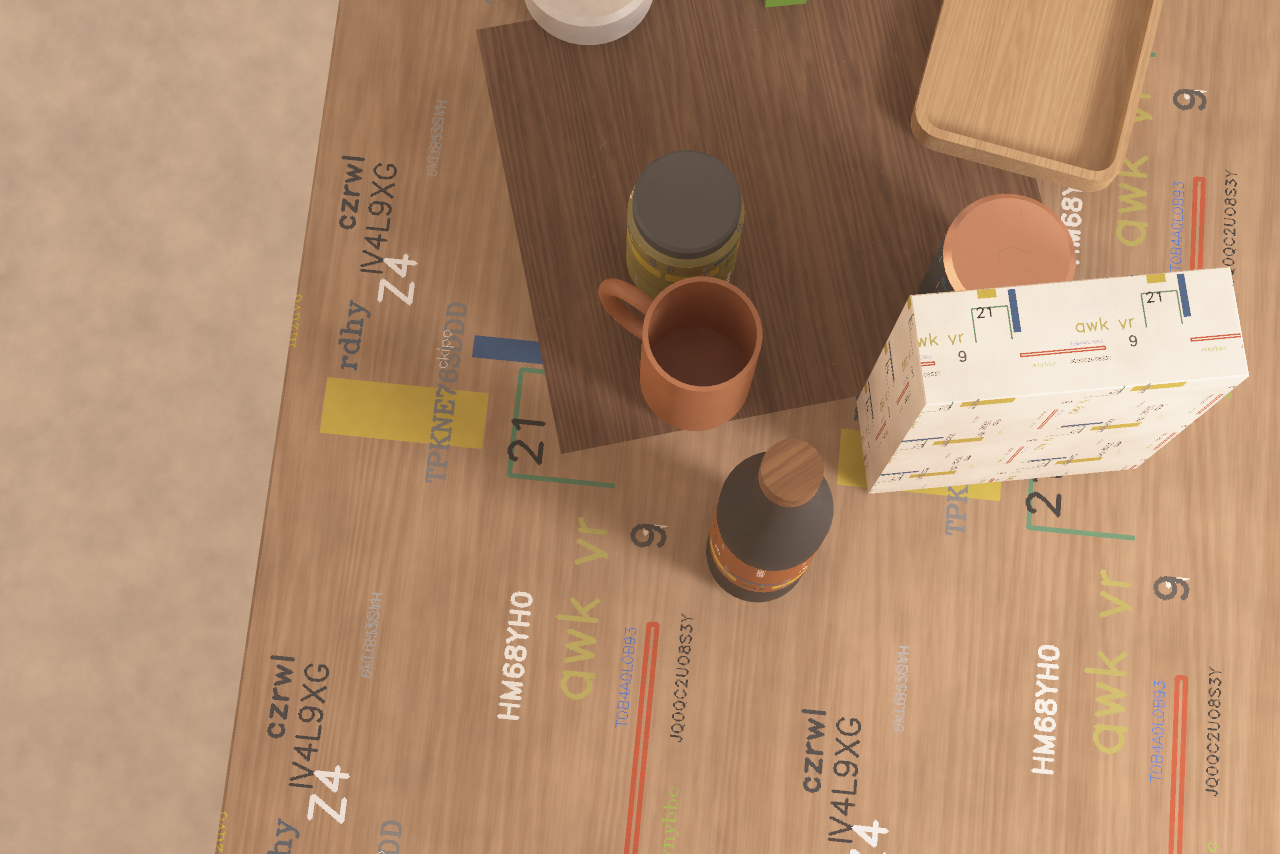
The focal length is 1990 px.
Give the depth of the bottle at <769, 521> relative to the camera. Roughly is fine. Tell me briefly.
Close to 999 millimetres.
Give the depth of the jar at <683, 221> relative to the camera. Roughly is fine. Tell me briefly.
That's 1108 millimetres.
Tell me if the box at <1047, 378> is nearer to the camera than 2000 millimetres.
Yes.
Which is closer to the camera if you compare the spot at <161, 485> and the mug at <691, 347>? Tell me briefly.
The mug at <691, 347>, I think.
